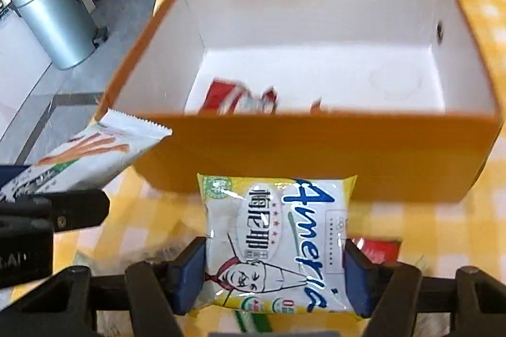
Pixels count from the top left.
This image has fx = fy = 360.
> For a two-finger grasp, how wide is the yellow-and-white snack bag seen at (280, 246), in millimeters? Roughly is fine. Number only.
52
> What's the z-distance of the red packet seen at (380, 251) from the camera, in millimeters? Roughly is fine. Number only.
255
